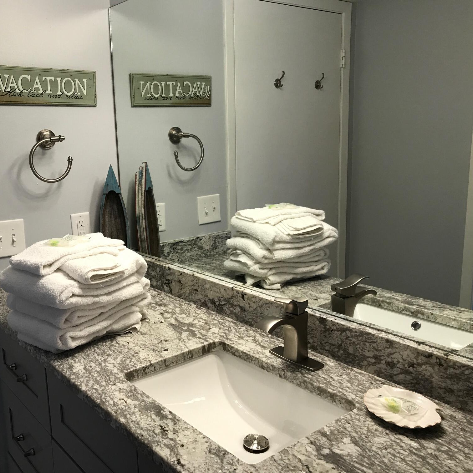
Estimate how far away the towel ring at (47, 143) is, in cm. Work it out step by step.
Opposite edges: (49, 130), (49, 183)
Real size ~ 18.5 cm
Size in the image = 183 - 130 = 53 px
Focal length ~ 510 px
Depth = focal length * real size / size in the image = 510 * 18.5 / 53 = 178.0 cm
